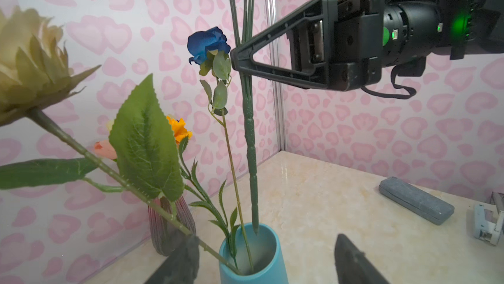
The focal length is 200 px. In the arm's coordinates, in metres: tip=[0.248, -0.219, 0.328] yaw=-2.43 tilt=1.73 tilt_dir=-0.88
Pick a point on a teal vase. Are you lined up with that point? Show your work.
Teal vase: at (255, 279)
Going straight down, the gripper lands: below the picture
Error right in the picture ≈ -0.019 m
Error up in the picture ≈ 0.070 m
Picture right, in the arm's axes = (cos(yaw), sin(yaw)) = (cos(-2.43), sin(-2.43)) = (-0.757, -0.653)
Picture up, in the arm's axes = (-sin(yaw), cos(yaw)) = (0.653, -0.757)
Move = error right × picture right + error up × picture up = -0.019 × (-0.757, -0.653) + 0.070 × (0.653, -0.757) = (0.060, -0.041) m
Target = tip + move = (0.248, -0.219) + (0.060, -0.041) = (0.308, -0.260) m
Distance to move = √(0.060² + (-0.041)²) = 0.073 m
Lined up (within 0.02 m)? 0.073 ≥ 0.02, so no
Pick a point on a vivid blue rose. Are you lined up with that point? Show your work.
Vivid blue rose: at (207, 43)
Going straight down, the gripper lands: below the picture
Error right in the picture ≈ -0.071 m
Error up in the picture ≈ 0.257 m
Picture right, in the arm's axes = (cos(yaw), sin(yaw)) = (cos(-2.43), sin(-2.43)) = (-0.757, -0.653)
Picture up, in the arm's axes = (-sin(yaw), cos(yaw)) = (0.653, -0.757)
Move = error right × picture right + error up × picture up = -0.071 × (-0.757, -0.653) + 0.257 × (0.653, -0.757) = (0.222, -0.148) m
Target = tip + move = (0.248, -0.219) + (0.222, -0.148) = (0.470, -0.367) m
Distance to move = √(0.222² + (-0.148)²) = 0.267 m
Lined up (within 0.02 m)? 0.267 ≥ 0.02, so no
